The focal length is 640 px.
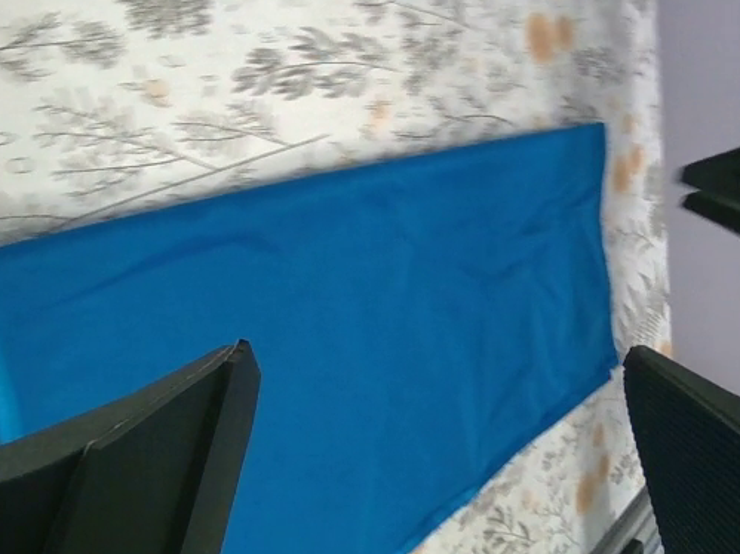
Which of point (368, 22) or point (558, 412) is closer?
point (368, 22)

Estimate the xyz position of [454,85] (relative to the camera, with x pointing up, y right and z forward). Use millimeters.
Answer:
(126, 56, 412)

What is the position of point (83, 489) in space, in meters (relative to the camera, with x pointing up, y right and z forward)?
(-0.026, -0.035, 0.084)

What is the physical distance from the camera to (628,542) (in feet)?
2.083

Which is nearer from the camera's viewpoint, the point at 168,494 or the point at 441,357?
the point at 168,494

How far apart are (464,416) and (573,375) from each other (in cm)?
15.5

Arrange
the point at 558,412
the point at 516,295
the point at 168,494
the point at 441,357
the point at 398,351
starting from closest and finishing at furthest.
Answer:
the point at 168,494 < the point at 398,351 < the point at 441,357 < the point at 516,295 < the point at 558,412

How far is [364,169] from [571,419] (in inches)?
12.76

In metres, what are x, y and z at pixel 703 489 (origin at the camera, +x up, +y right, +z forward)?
(-0.034, 0.054, 0.096)

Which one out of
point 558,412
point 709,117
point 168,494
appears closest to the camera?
point 168,494

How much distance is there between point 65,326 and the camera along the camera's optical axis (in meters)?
0.253

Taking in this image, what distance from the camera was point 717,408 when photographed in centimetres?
9.4

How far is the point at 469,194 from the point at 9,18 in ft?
0.882

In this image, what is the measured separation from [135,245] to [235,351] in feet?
0.481

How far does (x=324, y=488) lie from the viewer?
1.147 feet

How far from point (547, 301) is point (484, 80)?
183mm

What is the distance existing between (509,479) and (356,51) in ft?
1.082

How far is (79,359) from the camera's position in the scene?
25.8cm

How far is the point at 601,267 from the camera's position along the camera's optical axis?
564mm

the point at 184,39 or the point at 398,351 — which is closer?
the point at 184,39

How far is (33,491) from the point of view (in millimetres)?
75

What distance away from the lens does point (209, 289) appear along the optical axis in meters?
0.295

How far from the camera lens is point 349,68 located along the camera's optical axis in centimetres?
34.8
